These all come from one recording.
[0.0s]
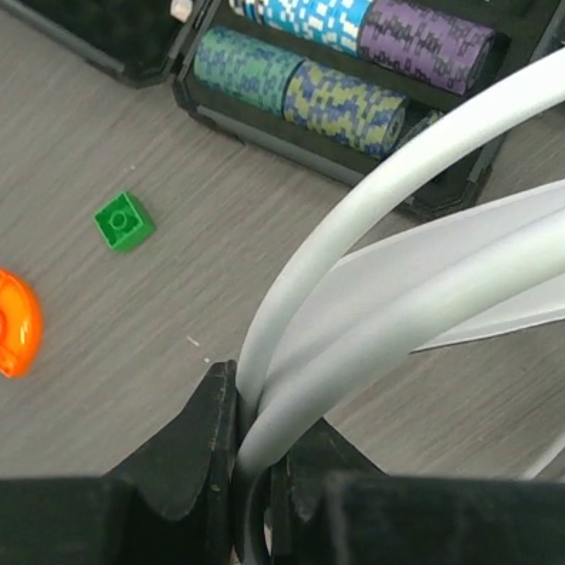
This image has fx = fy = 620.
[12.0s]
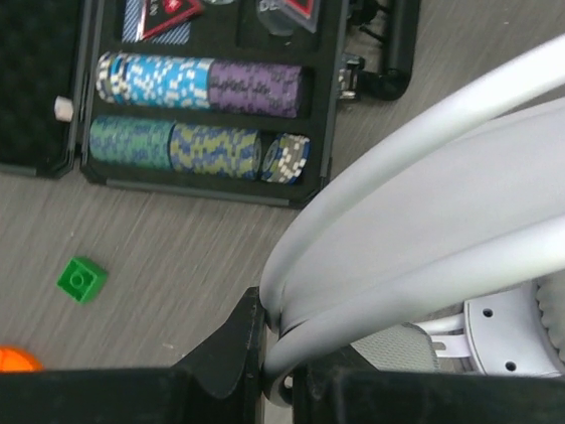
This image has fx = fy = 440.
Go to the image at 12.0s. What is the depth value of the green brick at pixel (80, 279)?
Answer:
It's roughly 40.4 cm from the lens.
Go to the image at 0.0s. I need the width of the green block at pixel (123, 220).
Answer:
3.9 cm wide.
